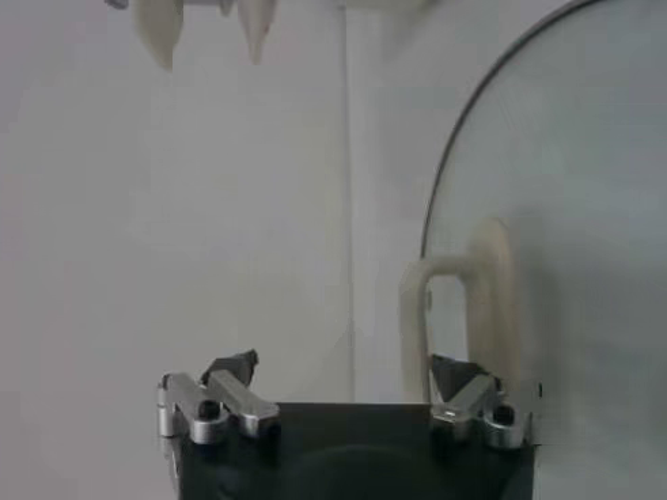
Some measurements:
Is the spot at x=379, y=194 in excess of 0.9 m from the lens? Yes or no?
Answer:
No.
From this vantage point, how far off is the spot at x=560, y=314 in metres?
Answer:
0.208 m.
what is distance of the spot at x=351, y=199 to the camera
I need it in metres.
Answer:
0.560 m.
